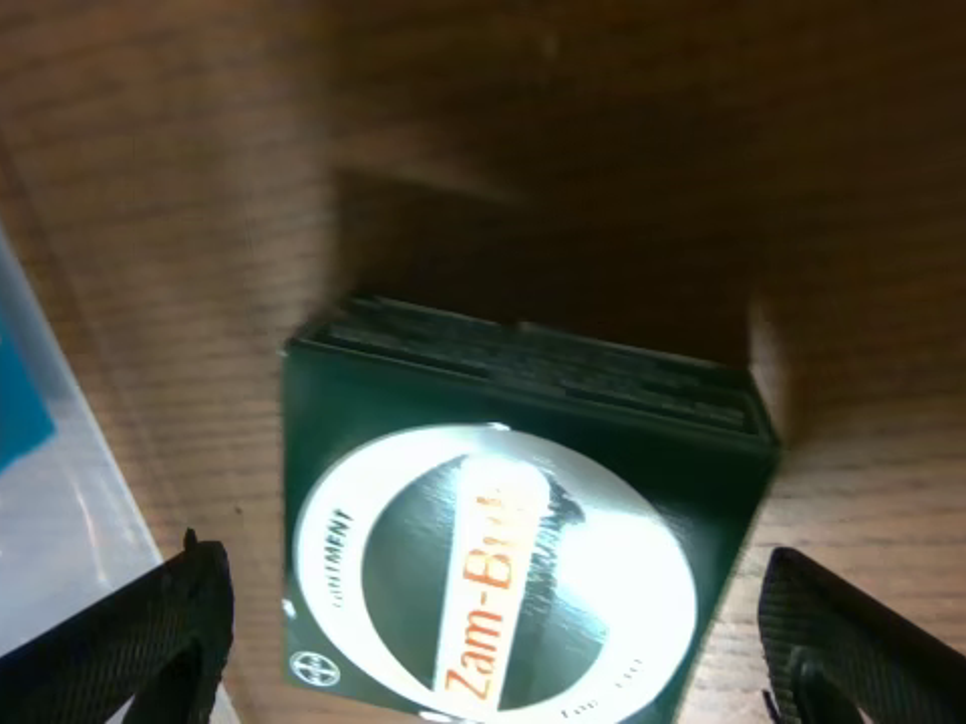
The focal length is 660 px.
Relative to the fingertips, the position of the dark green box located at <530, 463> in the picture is higher.
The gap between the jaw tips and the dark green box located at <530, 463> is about 2.7 cm.
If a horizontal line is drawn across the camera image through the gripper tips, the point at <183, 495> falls above it.
